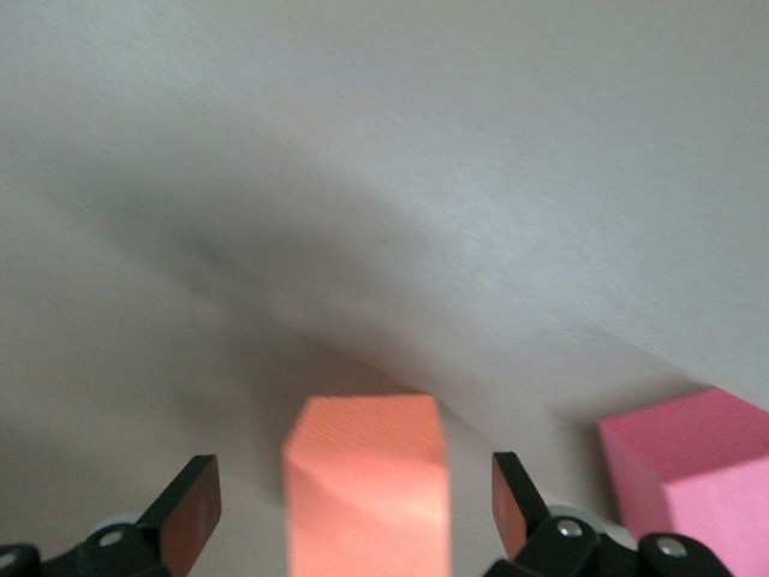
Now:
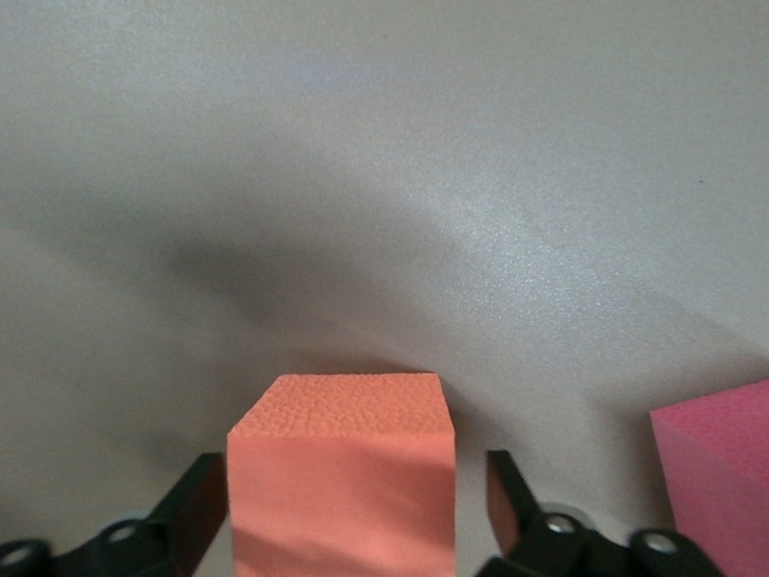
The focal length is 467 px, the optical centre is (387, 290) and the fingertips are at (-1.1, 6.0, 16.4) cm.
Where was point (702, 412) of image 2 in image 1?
[639, 423]
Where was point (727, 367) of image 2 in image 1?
[657, 386]
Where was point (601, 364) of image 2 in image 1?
[559, 383]
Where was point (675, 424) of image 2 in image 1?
[619, 433]
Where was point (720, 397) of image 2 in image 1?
[652, 410]
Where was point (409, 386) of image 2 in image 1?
[411, 407]
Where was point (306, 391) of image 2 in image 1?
[335, 413]
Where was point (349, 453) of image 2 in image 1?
[373, 468]
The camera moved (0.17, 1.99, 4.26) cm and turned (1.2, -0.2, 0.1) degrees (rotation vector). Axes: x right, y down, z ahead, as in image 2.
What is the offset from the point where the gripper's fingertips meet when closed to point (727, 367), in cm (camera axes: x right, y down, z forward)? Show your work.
Match in image 1: (657, 386)
Lens distortion: small
Corrected for the turn = (657, 386) rotated by (-1.2, 0.2, -0.1) degrees = (661, 396)
Parallax in x = 661 − 727 = -66 px
Pixels from centre = 661 − 387 = 274 px
Depth = (focal length × move right − pixels from centre × move ahead) / parallax = (467 × 0.17 − 274 × 4.26) / (-66) = (79.39 − 1167.24) / (-66) = -1087.85 / (-66) = 16.5 cm
Right of the camera ≈ 12.2 cm
Down from the camera ≈ 2.8 cm
Offset = (right, down, depth) − fingertips = (12.2, 2.8, 16.5) − (-1.1, 6.0, 16.4) = (13.3, -3.2, 0.1) cm
Is that point where the fingertips would close? no
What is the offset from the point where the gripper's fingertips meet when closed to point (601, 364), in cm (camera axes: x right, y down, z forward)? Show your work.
Match in image 1: (559, 383)
Lens distortion: small
Corrected for the turn = (559, 383) rotated by (-1.2, 0.2, -0.1) degrees = (562, 393)
Parallax in x = 562 − 601 = -39 px
Pixels from centre = 562 − 387 = 175 px
Depth = (focal length × move right − pixels from centre × move ahead) / parallax = (467 × 0.17 − 175 × 4.26) / (-39) = (79.39 − 745.5) / (-39) = -666.11 / (-39) = 17.1 cm
Right of the camera = (x − centre x) × depth / focal length = (601 − 387) × 17.1 / 467 = 7.8 cm
Down from the camera = (y − centre y) × depth / focal length = (364 − 290) × 17.1 / 467 = 2.7 cm
Offset = (right, down, depth) − fingertips = (7.8, 2.7, 17.1) − (-1.1, 6.0, 16.4) = (8.9, -3.3, 0.7) cm
Is that point where the fingertips would close? no
